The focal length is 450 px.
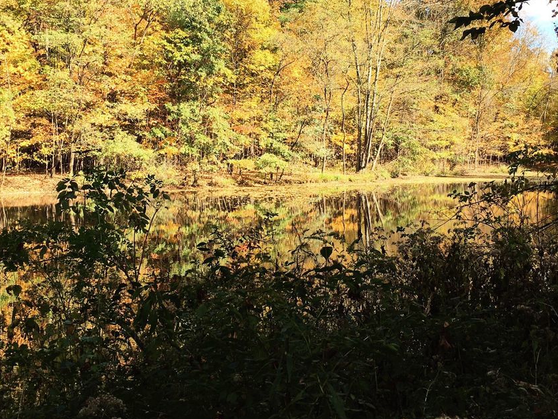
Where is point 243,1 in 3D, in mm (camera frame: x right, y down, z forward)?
(-1906, -10916, 23144)

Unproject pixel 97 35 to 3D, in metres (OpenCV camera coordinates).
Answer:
(-8.40, -8.02, 19.90)

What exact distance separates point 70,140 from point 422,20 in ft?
72.1

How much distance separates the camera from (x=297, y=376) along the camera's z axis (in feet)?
6.87

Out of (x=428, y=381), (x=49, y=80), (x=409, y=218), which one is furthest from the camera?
(x=49, y=80)

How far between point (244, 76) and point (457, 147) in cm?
1758

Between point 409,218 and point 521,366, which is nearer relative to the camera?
point 521,366

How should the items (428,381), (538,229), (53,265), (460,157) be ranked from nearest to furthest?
(428,381), (538,229), (53,265), (460,157)

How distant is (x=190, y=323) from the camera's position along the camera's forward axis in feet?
11.2

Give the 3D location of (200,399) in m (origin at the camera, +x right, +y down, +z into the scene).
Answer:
(-0.40, 0.94, 2.30)

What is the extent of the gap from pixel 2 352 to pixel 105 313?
52.6 inches

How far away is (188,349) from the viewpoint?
117 inches

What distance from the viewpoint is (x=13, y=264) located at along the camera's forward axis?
130 inches

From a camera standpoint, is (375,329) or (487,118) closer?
(375,329)

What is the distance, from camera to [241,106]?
25348 mm

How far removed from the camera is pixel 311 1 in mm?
28270

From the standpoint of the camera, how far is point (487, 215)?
5311 millimetres

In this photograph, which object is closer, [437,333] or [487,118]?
[437,333]

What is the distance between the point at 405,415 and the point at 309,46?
2433 centimetres

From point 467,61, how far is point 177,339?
3566cm

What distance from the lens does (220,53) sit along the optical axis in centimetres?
2249

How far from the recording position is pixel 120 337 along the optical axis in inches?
167

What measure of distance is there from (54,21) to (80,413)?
72.0ft
